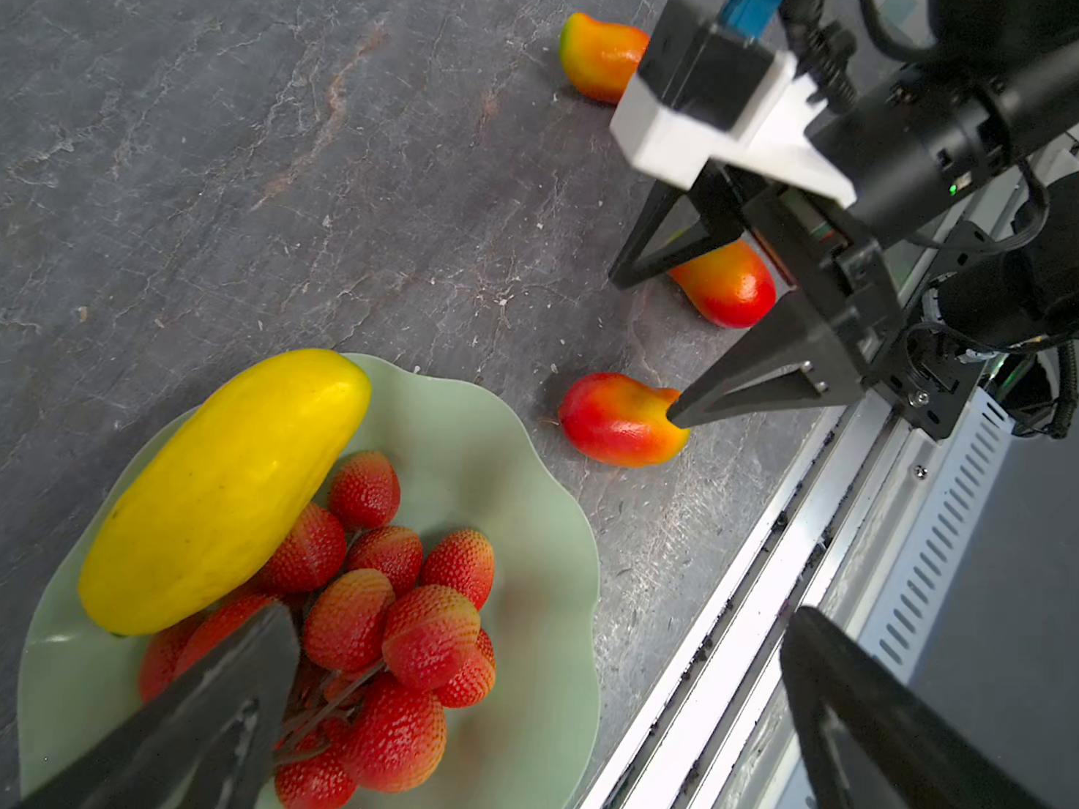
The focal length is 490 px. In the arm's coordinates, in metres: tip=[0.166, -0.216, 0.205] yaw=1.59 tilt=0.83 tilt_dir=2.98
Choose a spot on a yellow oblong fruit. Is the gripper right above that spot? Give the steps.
Yellow oblong fruit: pixel (225, 496)
Spot straight below the gripper: (467, 586)
Error right in the picture ≈ -0.092 m
Error up in the picture ≈ 0.033 m
Picture right, in the arm's axes = (cos(yaw), sin(yaw)) = (cos(1.59), sin(1.59)) = (-0.019, 1.000)
Picture up, in the arm's axes = (-sin(yaw), cos(yaw)) = (-1.000, -0.019)
Move = error right × picture right + error up × picture up = -0.092 × (-0.019, 1.000) + 0.033 × (-1.000, -0.019) = (-0.031, -0.093) m
Goal = tip + move = (0.166, -0.216) + (-0.031, -0.093) = (0.135, -0.309) m
Length of the move = √((-0.031)² + (-0.093)²) = 0.098 m
Lined up (within 0.02 m)? 0.098 ≥ 0.02, so no
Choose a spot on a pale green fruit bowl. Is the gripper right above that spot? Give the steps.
Pale green fruit bowl: pixel (546, 512)
Spot straight below the gripper: (467, 586)
Error right in the picture ≈ 0.037 m
Error up in the picture ≈ 0.031 m
Picture right, in the arm's axes = (cos(yaw), sin(yaw)) = (cos(1.59), sin(1.59)) = (-0.019, 1.000)
Picture up, in the arm's axes = (-sin(yaw), cos(yaw)) = (-1.000, -0.019)
Move = error right × picture right + error up × picture up = 0.037 × (-0.019, 1.000) + 0.031 × (-1.000, -0.019) = (-0.032, 0.036) m
Goal = tip + move = (0.166, -0.216) + (-0.032, 0.036) = (0.134, -0.180) m
Length of the move = √((-0.032)² + 0.036²) = 0.048 m
Lined up (within 0.02 m)? 0.048 ≥ 0.02, so no
